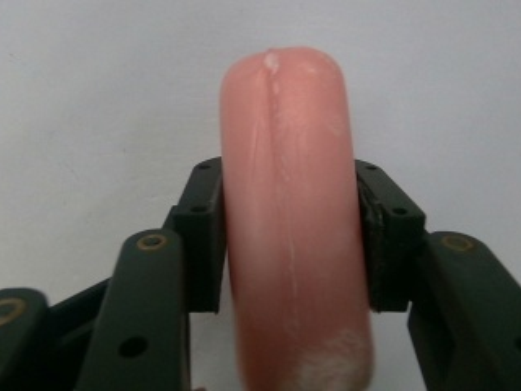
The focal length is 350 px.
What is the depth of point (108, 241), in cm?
12.4
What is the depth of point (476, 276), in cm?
6.4
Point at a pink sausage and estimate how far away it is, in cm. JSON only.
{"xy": [303, 338], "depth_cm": 7.4}
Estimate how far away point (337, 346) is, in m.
0.074
